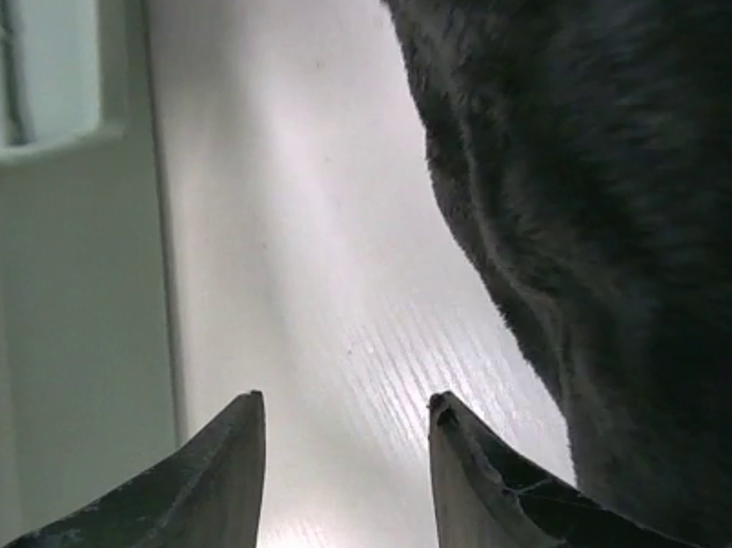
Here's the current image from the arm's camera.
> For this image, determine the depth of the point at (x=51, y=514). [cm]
21.6 cm.
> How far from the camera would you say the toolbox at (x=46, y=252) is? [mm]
221 mm.
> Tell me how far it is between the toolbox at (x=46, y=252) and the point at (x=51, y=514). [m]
0.082 m.
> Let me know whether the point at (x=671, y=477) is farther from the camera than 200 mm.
No.
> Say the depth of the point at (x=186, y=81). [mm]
282 mm.
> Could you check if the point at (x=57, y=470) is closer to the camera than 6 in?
No.
